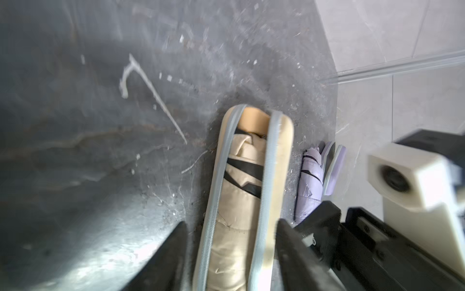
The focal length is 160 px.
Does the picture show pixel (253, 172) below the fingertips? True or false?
False.
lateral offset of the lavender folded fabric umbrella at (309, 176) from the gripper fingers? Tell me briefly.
I'd say 0.164 meters to the right.
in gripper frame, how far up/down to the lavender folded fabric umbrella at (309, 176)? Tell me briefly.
Move the gripper 0.133 meters down.
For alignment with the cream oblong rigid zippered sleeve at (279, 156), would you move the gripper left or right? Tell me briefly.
I'm going with right.
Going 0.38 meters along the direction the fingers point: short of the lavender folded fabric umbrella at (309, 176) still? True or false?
false
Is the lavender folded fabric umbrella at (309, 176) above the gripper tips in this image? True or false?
True.
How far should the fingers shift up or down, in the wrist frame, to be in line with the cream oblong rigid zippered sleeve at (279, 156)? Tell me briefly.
Looks like 0.019 meters up.
